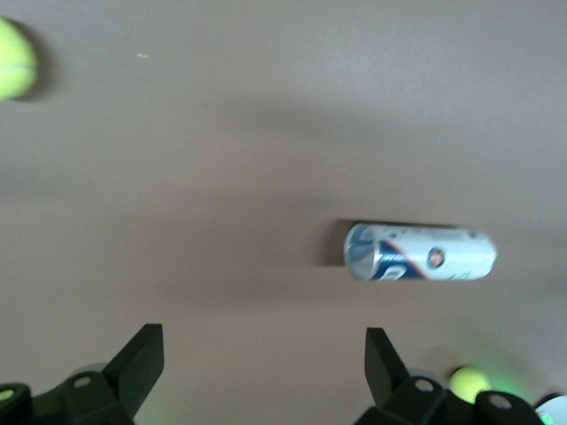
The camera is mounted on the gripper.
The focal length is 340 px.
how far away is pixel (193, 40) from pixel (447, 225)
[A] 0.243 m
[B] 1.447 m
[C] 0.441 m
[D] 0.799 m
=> [C] 0.441 m
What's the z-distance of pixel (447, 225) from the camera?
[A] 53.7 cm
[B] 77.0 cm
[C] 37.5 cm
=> [A] 53.7 cm
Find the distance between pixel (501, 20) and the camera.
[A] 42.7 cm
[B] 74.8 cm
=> [A] 42.7 cm
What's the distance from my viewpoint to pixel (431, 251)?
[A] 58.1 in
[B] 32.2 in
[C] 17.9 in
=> [C] 17.9 in
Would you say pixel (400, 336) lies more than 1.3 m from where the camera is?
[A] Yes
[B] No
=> [B] No
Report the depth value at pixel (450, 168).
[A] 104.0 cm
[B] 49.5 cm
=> [B] 49.5 cm
